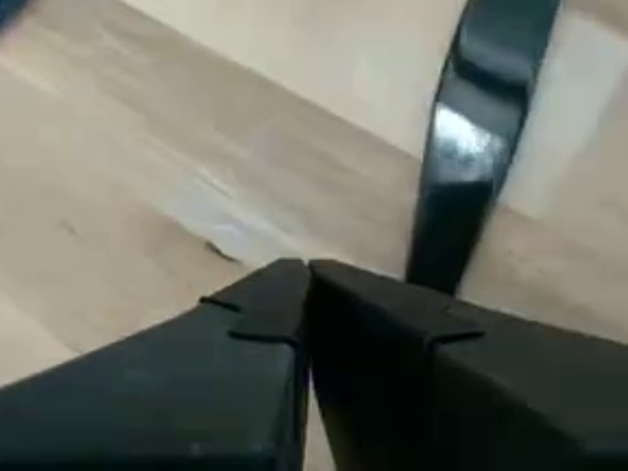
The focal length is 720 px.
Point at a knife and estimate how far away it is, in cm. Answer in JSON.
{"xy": [491, 107], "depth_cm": 18.3}
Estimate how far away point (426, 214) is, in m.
0.185
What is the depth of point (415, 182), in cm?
19.3
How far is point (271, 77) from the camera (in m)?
0.203
